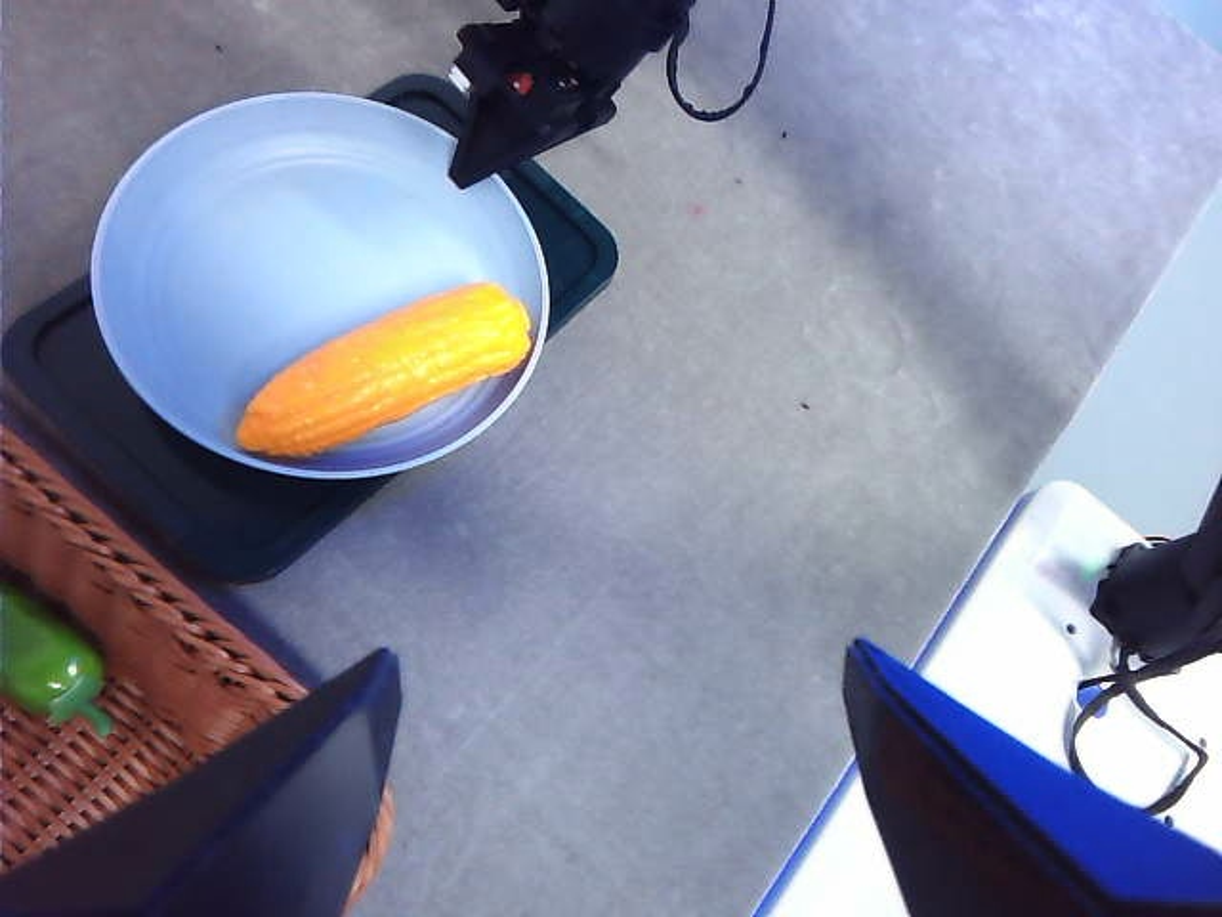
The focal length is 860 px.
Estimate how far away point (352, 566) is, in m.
0.402
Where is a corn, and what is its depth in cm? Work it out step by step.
Location: (382, 367)
Edges: (237, 436), (525, 308)
Span in pixels = sqrt((525 - 237)^2 + (436 - 308)^2) = 315 px
Actual span: about 14.4 cm
Distance = focal length * actual span / span in pixels = 860 * 14.4 / 315 = 39.3 cm
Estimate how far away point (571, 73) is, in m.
0.390
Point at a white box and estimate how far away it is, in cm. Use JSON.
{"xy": [1041, 631], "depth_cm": 48.2}
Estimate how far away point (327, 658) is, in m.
0.386
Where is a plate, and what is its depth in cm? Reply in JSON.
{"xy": [287, 211], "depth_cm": 45.0}
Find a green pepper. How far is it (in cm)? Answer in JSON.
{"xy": [48, 669], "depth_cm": 31.5}
